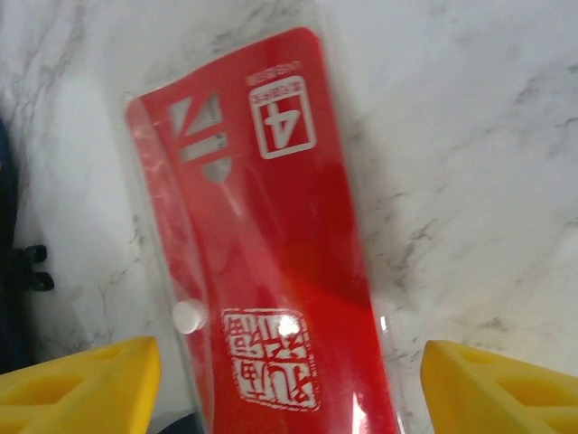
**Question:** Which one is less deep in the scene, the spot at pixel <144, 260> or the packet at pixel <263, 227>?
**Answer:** The packet at pixel <263, 227> sits closer.

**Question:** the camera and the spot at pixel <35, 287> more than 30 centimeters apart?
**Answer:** No

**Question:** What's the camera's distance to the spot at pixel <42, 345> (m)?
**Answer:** Depth: 0.235 meters.

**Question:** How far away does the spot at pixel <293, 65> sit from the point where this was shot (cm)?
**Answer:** Close to 10.6 centimeters.

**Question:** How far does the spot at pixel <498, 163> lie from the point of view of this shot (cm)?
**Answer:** Maybe 8.8 centimeters.

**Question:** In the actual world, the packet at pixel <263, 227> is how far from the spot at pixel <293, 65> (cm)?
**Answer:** 5.1 centimeters or so.

